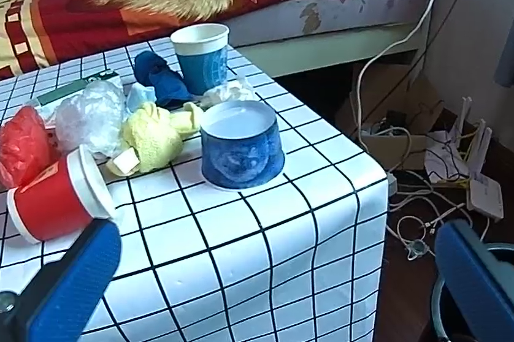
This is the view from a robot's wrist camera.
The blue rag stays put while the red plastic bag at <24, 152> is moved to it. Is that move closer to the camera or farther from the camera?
farther
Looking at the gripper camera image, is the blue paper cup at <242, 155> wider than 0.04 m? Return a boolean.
true
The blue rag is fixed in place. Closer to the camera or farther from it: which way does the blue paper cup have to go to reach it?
farther
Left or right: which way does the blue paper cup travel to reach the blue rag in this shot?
left
